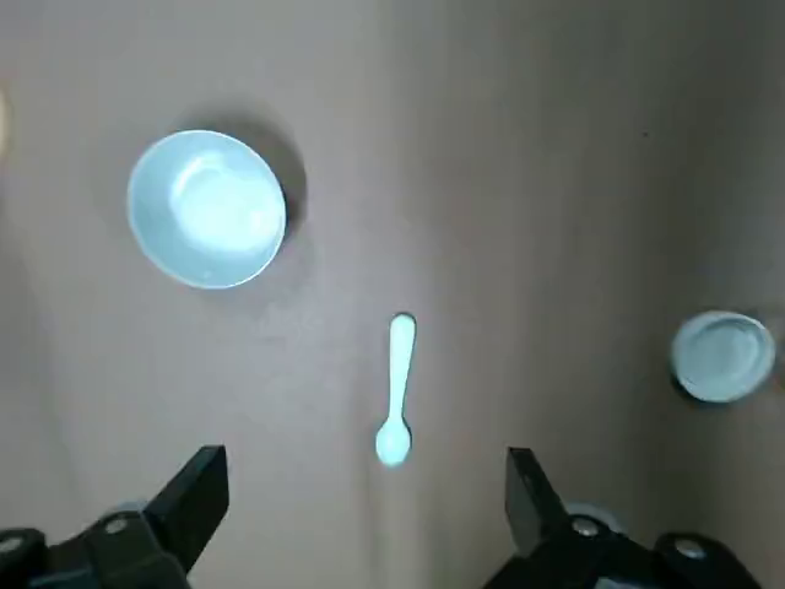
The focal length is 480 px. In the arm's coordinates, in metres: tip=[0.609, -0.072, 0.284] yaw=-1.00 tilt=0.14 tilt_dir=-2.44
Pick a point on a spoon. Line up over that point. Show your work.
Spoon: at (395, 390)
Going straight down, the gripper lands at: (384, 277)
Gap right in the image ≈ 0.009 m
Gap up in the image ≈ -0.110 m
Image right, in the arm's axes = (cos(yaw), sin(yaw)) = (cos(-1.00), sin(-1.00)) = (0.540, -0.841)
Image up, in the arm's axes = (-sin(yaw), cos(yaw)) = (0.841, 0.540)
Move = gap right × image right + gap up × image up = 0.009 × (0.540, -0.841) + (-0.110) × (0.841, 0.540) = (-0.088, -0.067) m
Target = tip + move = (0.609, -0.072) + (-0.088, -0.067) = (0.521, -0.139) m
Length of the move = √((-0.088)² + (-0.067)²) = 0.111 m
Lined up before moving (within 0.02 m)? 0.111 ≥ 0.02, so no
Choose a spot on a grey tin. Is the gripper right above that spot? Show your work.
Grey tin: at (723, 356)
Going straight down, the gripper lands at: (384, 277)
Gap right in the image ≈ 0.312 m
Gap up in the image ≈ -0.075 m
Image right, in the arm's axes = (cos(yaw), sin(yaw)) = (cos(-1.00), sin(-1.00)) = (0.540, -0.841)
Image up, in the arm's axes = (-sin(yaw), cos(yaw)) = (0.841, 0.540)
Move = gap right × image right + gap up × image up = 0.312 × (0.540, -0.841) + (-0.075) × (0.841, 0.540) = (0.105, -0.303) m
Target = tip + move = (0.609, -0.072) + (0.105, -0.303) = (0.714, -0.375) m
Length of the move = √(0.105² + (-0.303)²) = 0.321 m
Lined up (within 0.02 m)? 0.321 ≥ 0.02, so no
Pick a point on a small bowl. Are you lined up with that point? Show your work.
Small bowl: at (206, 209)
Going straight down, the gripper lands at: (384, 277)
Gap right in the image ≈ -0.150 m
Gap up in the image ≈ 0.061 m
Image right, in the arm's axes = (cos(yaw), sin(yaw)) = (cos(-1.00), sin(-1.00)) = (0.540, -0.841)
Image up, in the arm's axes = (-sin(yaw), cos(yaw)) = (0.841, 0.540)
Move = gap right × image right + gap up × image up = -0.150 × (0.540, -0.841) + 0.061 × (0.841, 0.540) = (-0.030, 0.159) m
Target = tip + move = (0.609, -0.072) + (-0.030, 0.159) = (0.579, 0.087) m
Length of the move = √((-0.030)² + 0.159²) = 0.162 m
Lined up (within 0.02 m)? 0.162 ≥ 0.02, so no
